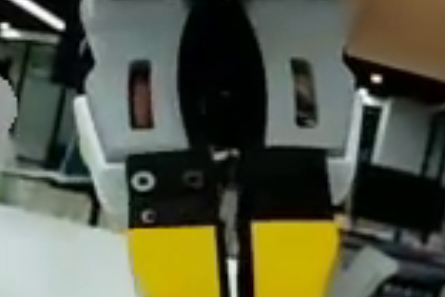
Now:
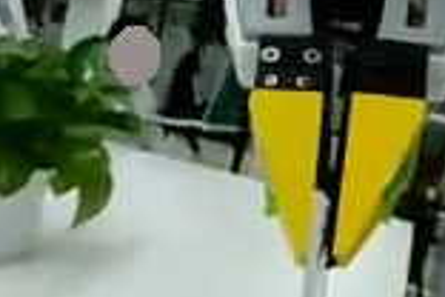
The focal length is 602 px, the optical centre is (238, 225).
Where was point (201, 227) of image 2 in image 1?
[56, 287]
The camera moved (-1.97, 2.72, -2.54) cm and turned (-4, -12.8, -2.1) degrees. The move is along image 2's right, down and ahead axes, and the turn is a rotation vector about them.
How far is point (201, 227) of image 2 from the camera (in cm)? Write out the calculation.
Match in image 1: (56, 287)
Lens distortion: too large to triangulate
Estimated depth ~ 115.8 cm
